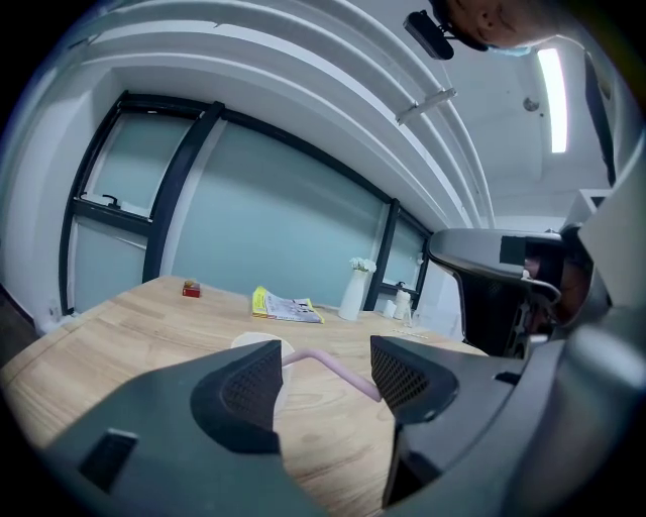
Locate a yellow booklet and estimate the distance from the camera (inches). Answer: [286, 305], 23.0 inches
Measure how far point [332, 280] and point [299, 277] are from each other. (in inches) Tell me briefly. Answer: Taking depth into account, point [332, 280] and point [299, 277] are 11.2 inches apart.
